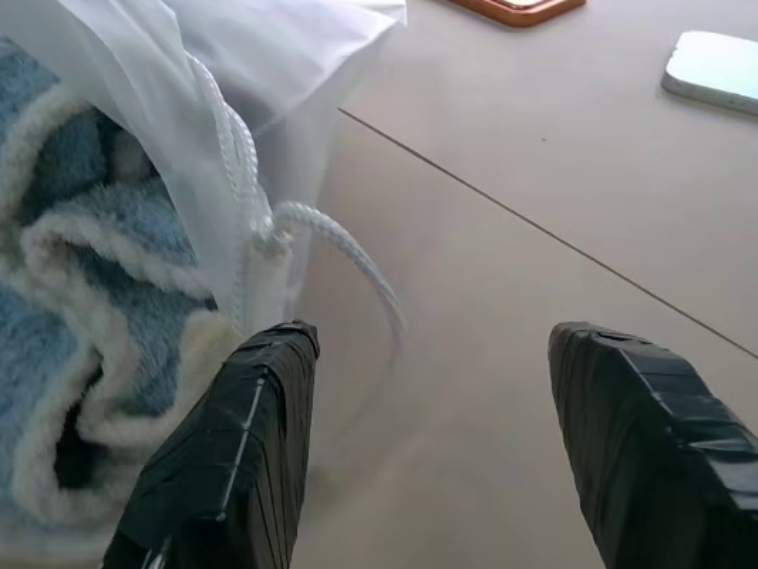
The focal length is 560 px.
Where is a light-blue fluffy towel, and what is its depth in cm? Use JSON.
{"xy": [66, 296], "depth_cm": 11.3}
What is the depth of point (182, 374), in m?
0.117
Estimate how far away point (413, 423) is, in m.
0.151
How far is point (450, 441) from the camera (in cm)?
14.5
